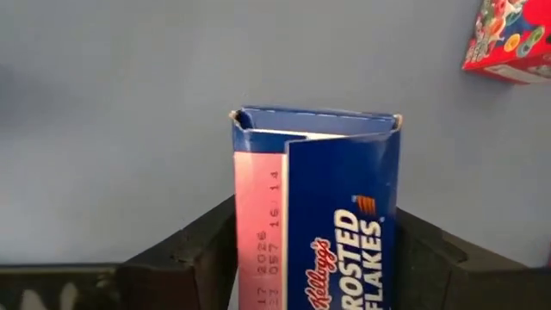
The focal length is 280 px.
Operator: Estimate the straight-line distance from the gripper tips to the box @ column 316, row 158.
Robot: 4.8 centimetres
